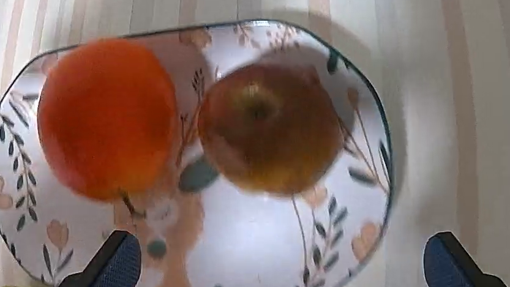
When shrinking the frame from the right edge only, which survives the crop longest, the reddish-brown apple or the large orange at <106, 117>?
the large orange
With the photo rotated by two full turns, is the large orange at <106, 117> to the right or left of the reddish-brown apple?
left
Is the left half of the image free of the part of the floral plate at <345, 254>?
yes
